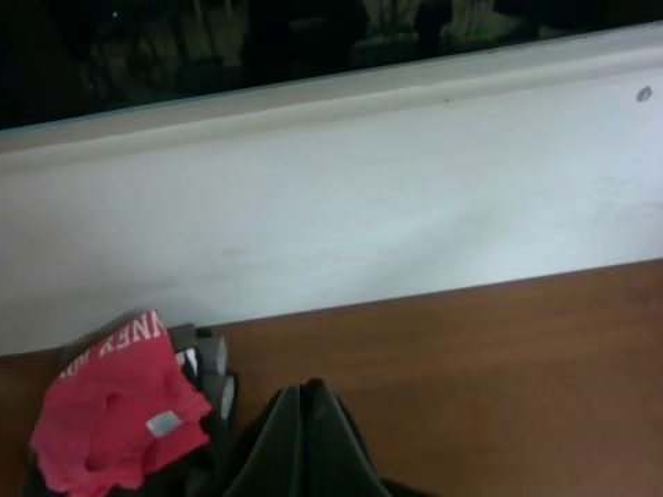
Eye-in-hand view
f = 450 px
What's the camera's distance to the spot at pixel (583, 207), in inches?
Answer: 26.4 inches
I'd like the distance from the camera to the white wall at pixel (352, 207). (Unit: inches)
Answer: 24.2 inches
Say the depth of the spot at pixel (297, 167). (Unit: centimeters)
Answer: 55.6 centimeters
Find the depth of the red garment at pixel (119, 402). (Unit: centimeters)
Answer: 54.1 centimeters
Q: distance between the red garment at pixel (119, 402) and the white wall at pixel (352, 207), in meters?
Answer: 0.388 meters
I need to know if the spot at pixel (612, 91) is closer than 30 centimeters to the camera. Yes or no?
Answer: No
